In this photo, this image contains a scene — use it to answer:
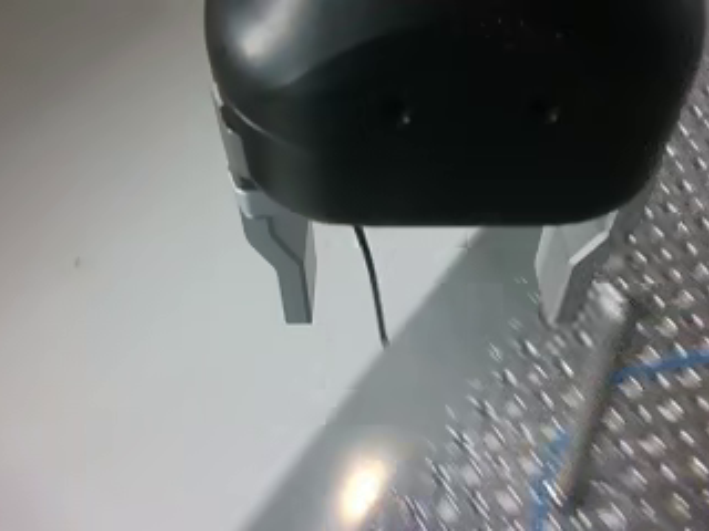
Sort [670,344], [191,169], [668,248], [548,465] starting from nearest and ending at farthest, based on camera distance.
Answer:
[548,465] → [670,344] → [668,248] → [191,169]

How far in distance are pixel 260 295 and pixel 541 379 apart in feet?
0.542

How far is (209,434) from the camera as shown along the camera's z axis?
1.140ft

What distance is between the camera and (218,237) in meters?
0.424

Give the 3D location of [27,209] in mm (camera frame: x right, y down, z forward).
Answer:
(-221, -38, 467)

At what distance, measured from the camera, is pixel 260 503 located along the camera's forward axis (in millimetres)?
321

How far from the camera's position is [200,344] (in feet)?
1.250

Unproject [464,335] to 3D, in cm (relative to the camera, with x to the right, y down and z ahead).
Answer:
(5.8, 3.7, 35.5)

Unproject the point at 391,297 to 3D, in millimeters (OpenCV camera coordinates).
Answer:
(21, 18, 378)

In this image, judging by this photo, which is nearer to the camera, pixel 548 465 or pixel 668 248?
pixel 548 465

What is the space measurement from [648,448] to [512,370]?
0.234 ft

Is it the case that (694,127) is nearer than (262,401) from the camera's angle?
No

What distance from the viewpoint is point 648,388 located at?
0.323m

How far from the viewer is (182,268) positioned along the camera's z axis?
0.414m

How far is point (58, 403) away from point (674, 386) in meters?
0.321

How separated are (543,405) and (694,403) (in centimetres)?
7.0

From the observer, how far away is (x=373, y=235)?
40.7cm

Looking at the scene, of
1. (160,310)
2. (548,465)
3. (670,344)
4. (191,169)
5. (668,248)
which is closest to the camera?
(548,465)

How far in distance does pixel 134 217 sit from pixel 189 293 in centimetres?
7.8

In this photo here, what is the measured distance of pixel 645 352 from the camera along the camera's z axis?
33.3cm

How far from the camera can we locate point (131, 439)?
354mm

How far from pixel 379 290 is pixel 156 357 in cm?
13.1

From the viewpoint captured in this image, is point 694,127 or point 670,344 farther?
point 694,127
